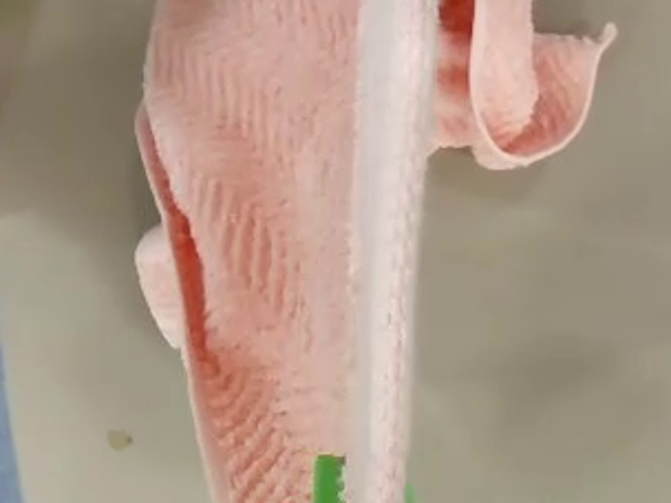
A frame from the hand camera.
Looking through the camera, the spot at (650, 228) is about 0.49 m away.
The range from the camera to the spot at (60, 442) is 0.61 m.
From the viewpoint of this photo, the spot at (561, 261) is 0.51 m away.
